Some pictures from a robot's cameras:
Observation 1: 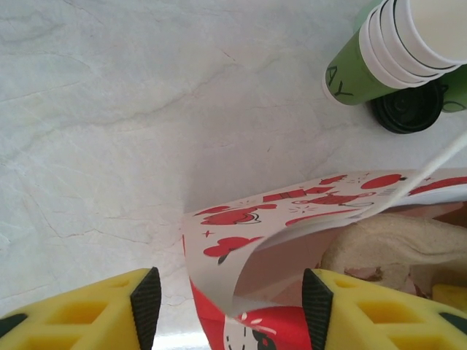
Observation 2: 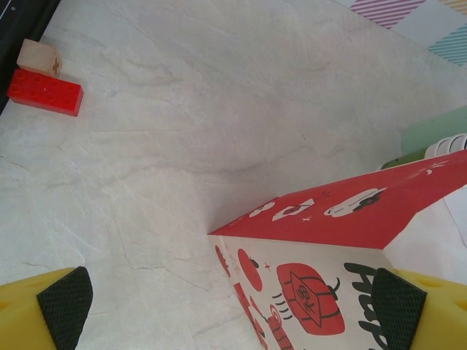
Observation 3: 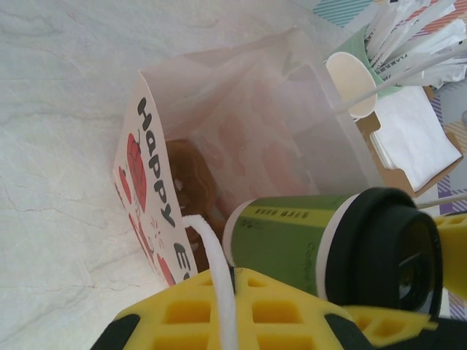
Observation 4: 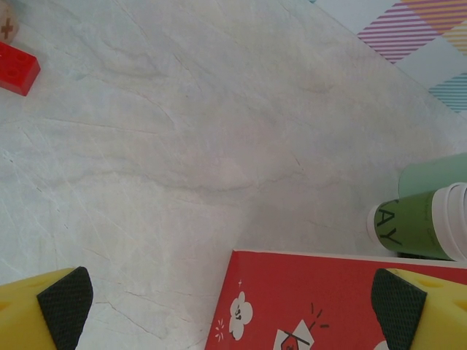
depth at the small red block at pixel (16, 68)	240 mm
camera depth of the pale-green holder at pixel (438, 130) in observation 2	419 mm
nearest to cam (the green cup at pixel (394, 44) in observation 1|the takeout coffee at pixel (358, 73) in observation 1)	The green cup
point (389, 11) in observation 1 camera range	245 mm
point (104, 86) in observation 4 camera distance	285 mm
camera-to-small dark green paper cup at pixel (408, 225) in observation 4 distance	329 mm
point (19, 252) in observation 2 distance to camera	288 mm
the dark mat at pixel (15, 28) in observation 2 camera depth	286 mm
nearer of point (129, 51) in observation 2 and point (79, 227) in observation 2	Point (79, 227) in observation 2
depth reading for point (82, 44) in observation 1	324 mm
